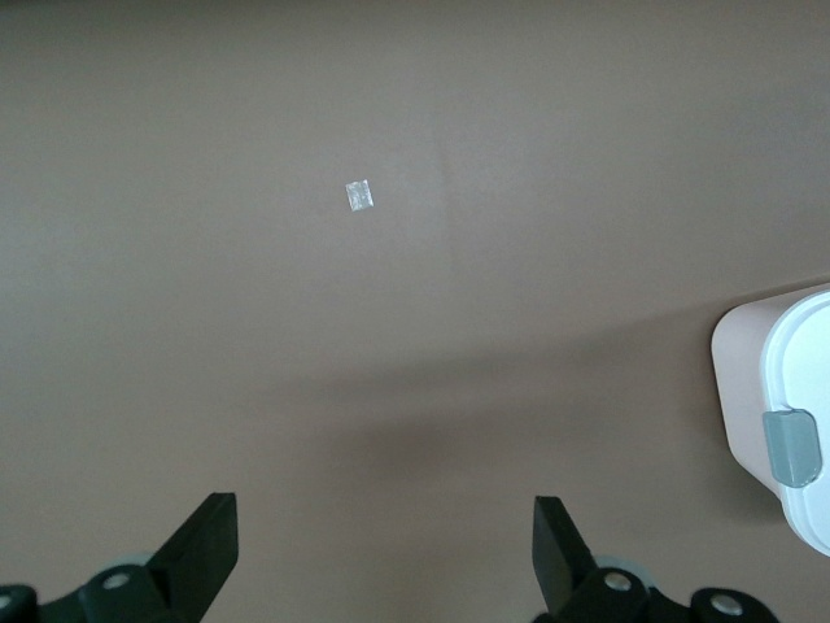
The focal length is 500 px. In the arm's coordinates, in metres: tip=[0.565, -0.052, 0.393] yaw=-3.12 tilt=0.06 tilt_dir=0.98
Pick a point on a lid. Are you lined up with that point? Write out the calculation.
Lid: at (796, 349)
Spot straight below the gripper: (422, 324)
Gap right in the picture ≈ 0.307 m
Gap up in the picture ≈ -0.004 m
Picture right, in the arm's axes = (cos(yaw), sin(yaw)) = (cos(-3.12), sin(-3.12)) = (-1.000, -0.022)
Picture up, in the arm's axes = (-sin(yaw), cos(yaw)) = (0.022, -1.000)
Move = gap right · picture right + gap up · picture up = 0.307 · (-1.000, -0.022) + (-0.004) · (0.022, -1.000) = (-0.307, -0.003) m
Target = tip + move = (0.565, -0.052) + (-0.307, -0.003) = (0.258, -0.055) m
Distance to move = √((-0.307)² + (-0.003)²) = 0.307 m
Lined up (within 0.02 m)? 0.307 ≥ 0.02, so no
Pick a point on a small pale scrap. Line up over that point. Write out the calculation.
Small pale scrap: at (358, 191)
Spot straight below the gripper: (422, 324)
Gap right in the picture ≈ -0.066 m
Gap up in the picture ≈ 0.145 m
Picture right, in the arm's axes = (cos(yaw), sin(yaw)) = (cos(-3.12), sin(-3.12)) = (-1.000, -0.022)
Picture up, in the arm's axes = (-sin(yaw), cos(yaw)) = (0.022, -1.000)
Move = gap right · picture right + gap up · picture up = -0.066 · (-1.000, -0.022) + 0.145 · (0.022, -1.000) = (0.069, -0.144) m
Target = tip + move = (0.565, -0.052) + (0.069, -0.144) = (0.634, -0.196) m
Distance to move = √(0.069² + (-0.144)²) = 0.160 m
Lined up to begin with (within 0.02 m)? 0.160 ≥ 0.02, so no
